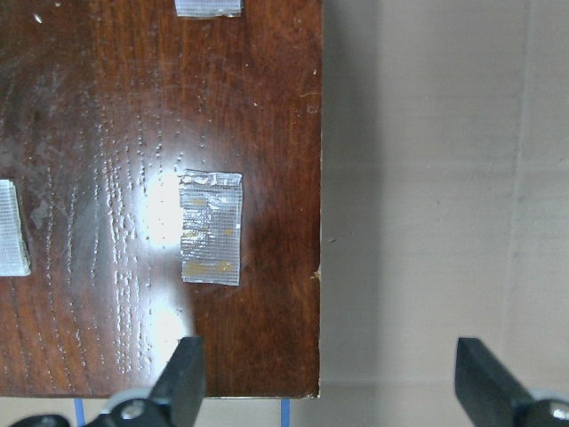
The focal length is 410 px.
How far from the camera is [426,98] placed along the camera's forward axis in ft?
1.309

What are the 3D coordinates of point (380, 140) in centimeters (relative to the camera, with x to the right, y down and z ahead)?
(9.1, -7.1, 40.6)

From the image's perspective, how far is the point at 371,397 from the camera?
455 millimetres

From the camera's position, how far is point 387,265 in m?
0.429

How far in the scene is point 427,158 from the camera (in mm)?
409

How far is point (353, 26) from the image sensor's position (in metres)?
0.388

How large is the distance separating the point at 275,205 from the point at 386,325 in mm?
281

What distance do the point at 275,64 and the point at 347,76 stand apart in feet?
0.698

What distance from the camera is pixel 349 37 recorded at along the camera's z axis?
1.280 ft

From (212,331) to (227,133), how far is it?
10.8cm

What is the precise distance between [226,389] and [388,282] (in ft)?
0.803

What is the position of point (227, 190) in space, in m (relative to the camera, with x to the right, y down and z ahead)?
(-0.032, -0.011, 0.213)

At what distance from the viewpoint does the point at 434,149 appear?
1.337ft

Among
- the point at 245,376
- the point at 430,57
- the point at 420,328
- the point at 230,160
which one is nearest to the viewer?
the point at 230,160

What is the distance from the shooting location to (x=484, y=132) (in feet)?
1.327

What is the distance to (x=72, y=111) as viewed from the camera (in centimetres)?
20.6

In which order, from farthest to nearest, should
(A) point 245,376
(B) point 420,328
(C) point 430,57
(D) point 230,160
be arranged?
(B) point 420,328 → (C) point 430,57 → (A) point 245,376 → (D) point 230,160

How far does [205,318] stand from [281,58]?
142mm

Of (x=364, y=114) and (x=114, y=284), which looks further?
(x=364, y=114)

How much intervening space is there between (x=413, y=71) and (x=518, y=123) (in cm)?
11.6

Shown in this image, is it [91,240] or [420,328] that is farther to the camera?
[420,328]

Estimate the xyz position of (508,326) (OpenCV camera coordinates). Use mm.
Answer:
(235, 122, 439)
